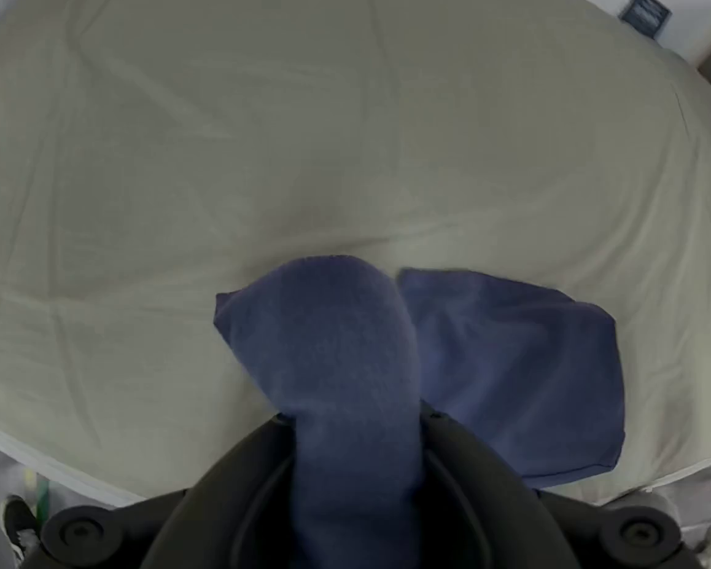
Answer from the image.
Operator: The surface at x=167, y=416: more than 0.6 m from the lens or not?
Robot: No
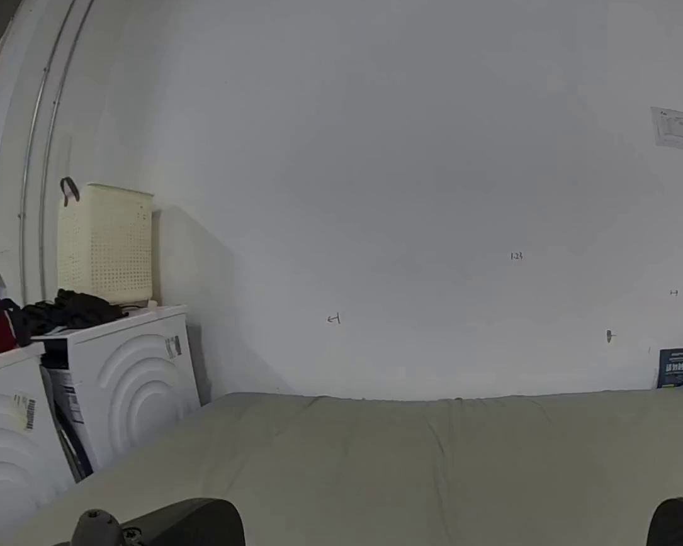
Operator: The surface at x=238, y=450: more than 0.6 m from the lens or not?
Robot: Yes
